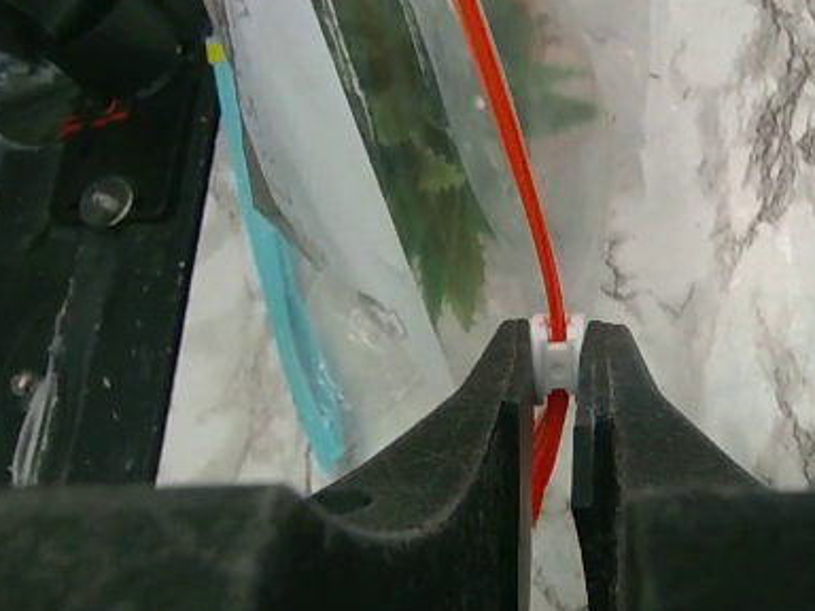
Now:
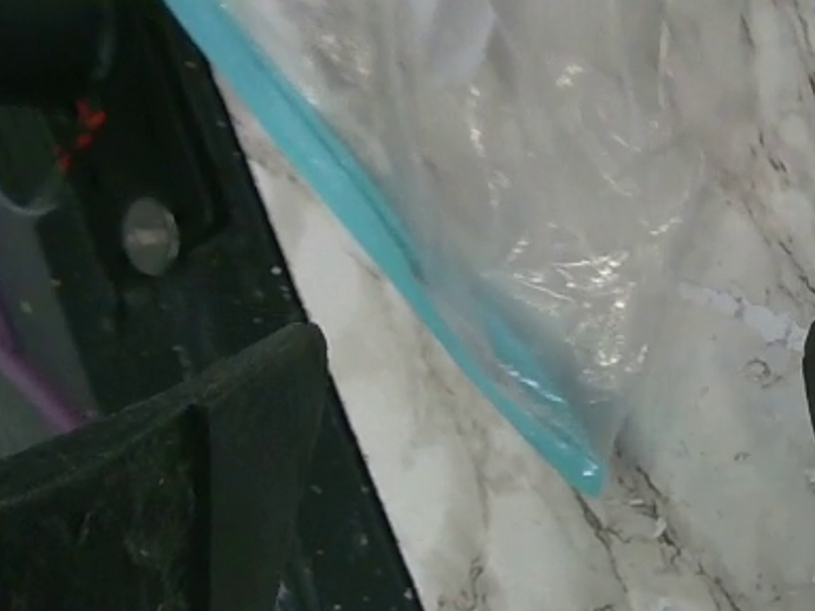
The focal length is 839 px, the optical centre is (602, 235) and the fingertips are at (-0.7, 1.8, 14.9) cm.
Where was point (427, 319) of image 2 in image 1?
[276, 331]
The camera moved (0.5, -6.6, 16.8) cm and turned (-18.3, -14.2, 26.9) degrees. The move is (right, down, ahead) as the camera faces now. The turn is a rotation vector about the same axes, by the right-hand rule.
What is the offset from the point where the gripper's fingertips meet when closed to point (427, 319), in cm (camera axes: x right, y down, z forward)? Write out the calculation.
Same point in image 1: (276, 331)
Lens distortion: small
With the camera's turn undone = (276, 331) rotated by (18.3, 14.2, -26.9) degrees = (507, 154)
Shift in y = 154 - 319 = -165 px
Pixels from centre = 154 - 235 = -81 px
Depth = (focal length * move down - pixels from centre * move ahead) / shift = (839 * (-6.6) - (-81) * 16.8) / (-165) = (-5537.4 - (-1360.8)) / (-165) = -4176.6 / (-165) = 25.3 cm
Right of the camera = (x - centre x) * depth / focal length = (427 - 602) * 25.3 / 839 = -5.3 cm
Down from the camera = (y - centre y) * depth / focal length = (319 - 235) * 25.3 / 839 = 2.5 cm
From the fingertips = (right, down, depth) - fingertips = (-5.3, 2.5, 25.3) - (-0.7, 1.8, 14.9) = (-4.6, 0.7, 10.4) cm
Between the fingers? no
